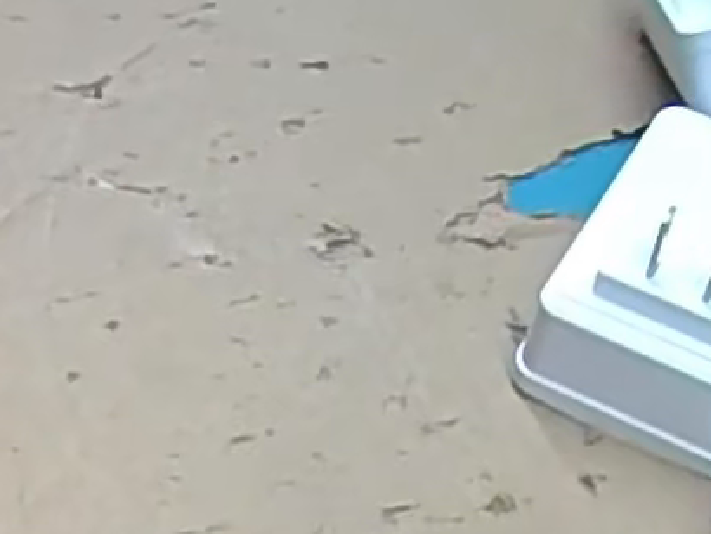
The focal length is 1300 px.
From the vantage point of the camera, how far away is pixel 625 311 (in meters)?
0.267

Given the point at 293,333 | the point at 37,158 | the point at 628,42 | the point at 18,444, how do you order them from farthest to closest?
the point at 628,42 > the point at 37,158 > the point at 293,333 > the point at 18,444

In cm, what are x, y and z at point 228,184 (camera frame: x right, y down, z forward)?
(-3.2, -2.1, 32.9)

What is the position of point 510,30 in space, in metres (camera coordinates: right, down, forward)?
(0.046, -0.071, 0.387)

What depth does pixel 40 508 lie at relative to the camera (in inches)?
10.12

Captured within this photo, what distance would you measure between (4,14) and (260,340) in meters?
0.143

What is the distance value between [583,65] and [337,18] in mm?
74

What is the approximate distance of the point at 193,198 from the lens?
0.323 meters

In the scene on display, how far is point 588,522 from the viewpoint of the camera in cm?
26.2

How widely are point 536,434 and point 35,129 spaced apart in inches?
6.07

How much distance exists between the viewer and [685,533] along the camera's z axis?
26.2 centimetres

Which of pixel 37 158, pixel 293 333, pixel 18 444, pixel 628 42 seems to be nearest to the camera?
pixel 18 444

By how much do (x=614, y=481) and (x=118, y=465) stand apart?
0.334ft

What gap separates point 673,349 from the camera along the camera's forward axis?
262 mm

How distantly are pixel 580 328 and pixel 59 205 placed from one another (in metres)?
0.133

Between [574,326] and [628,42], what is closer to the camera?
[574,326]

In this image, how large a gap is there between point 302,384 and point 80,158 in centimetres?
9.1

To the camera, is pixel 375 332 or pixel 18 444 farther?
pixel 375 332

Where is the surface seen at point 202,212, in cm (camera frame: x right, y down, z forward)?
(-3.7, -1.3, 32.1)

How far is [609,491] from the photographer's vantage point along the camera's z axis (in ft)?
0.880

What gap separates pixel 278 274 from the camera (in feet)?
1.004

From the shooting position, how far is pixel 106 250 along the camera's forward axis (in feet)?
1.014

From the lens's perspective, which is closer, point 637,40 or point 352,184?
point 352,184
